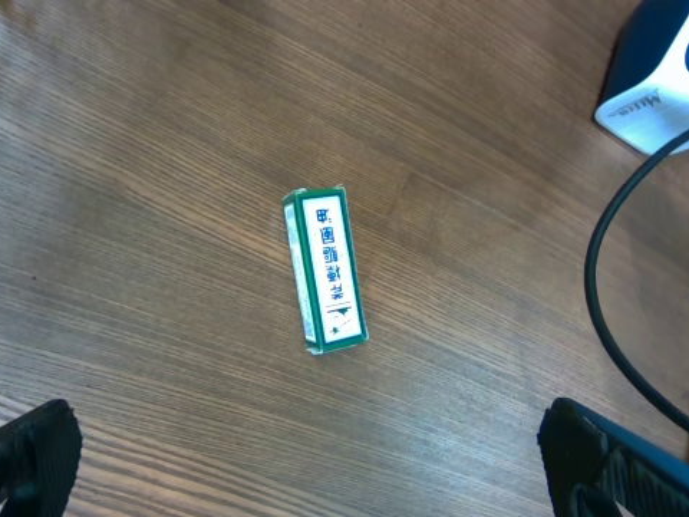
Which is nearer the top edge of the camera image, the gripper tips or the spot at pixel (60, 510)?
The gripper tips.
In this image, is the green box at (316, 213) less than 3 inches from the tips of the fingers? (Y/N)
N
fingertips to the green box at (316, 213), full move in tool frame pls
0.2 centimetres to the right; 2.3 centimetres down; 18.4 centimetres forward.
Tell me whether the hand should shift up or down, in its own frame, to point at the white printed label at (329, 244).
Down.
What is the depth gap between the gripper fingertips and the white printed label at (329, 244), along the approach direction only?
Approximately 17.8 centimetres.
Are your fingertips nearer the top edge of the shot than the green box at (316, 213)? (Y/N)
N.
